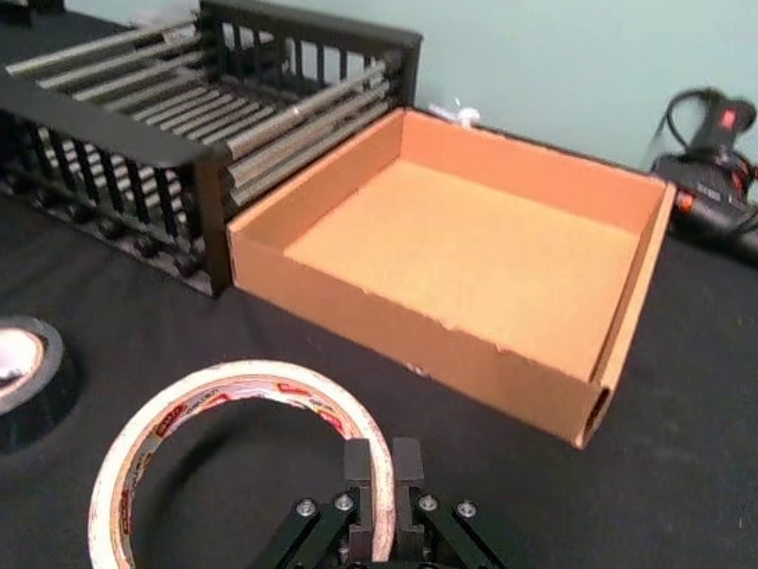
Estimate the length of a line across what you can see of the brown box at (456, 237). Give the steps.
Actual span ≈ 20.2 cm
Edges: (308, 169), (636, 321)
Span in the image = √((636 - 308)² + (321 - 169)²) = 362 px
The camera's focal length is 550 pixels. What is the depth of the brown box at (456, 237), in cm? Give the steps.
Distance = focal length · actual span / span in the image = 550 · 20.2 / 362 = 30.7 cm
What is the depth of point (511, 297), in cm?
31.1
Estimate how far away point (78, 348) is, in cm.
27.0
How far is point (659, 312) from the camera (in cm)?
30.7
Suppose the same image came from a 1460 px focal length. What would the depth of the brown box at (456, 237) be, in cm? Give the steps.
Distance = focal length · actual span / span in the image = 1460 · 20.2 / 362 = 81.5 cm
